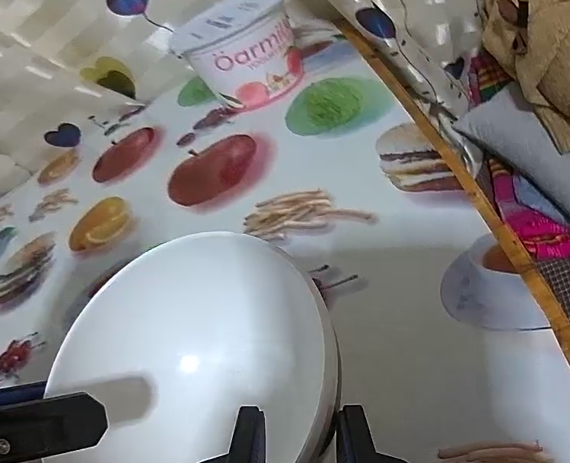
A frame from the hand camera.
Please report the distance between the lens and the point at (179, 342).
It's 18.2 centimeters away.
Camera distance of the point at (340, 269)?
It's 25.3 centimeters away.
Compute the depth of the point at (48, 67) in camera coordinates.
Close to 47.1 centimeters.
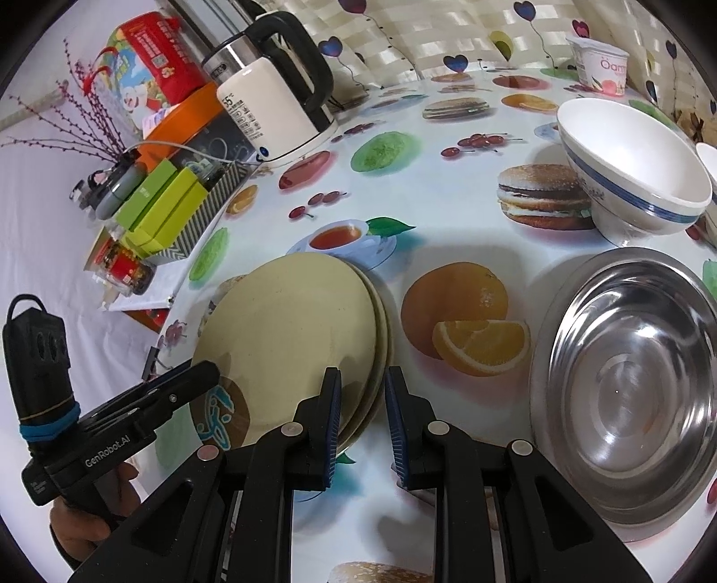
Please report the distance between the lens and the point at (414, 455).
It's 6.9 centimeters away.
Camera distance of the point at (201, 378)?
It's 15.5 centimeters away.
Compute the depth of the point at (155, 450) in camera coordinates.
Close to 20.7 centimeters.
